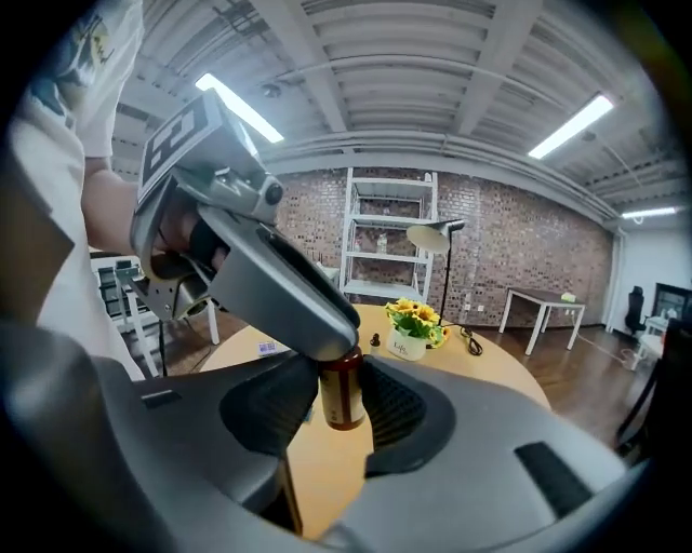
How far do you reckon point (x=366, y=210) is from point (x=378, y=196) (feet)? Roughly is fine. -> 1
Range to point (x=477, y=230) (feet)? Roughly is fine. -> 6
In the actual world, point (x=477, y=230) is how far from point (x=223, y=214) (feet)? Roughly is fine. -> 9
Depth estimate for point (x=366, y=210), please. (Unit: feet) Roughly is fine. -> 8
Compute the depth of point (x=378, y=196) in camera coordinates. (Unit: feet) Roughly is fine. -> 7
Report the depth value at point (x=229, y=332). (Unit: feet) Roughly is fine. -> 6
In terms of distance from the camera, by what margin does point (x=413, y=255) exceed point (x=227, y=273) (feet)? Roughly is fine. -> 7
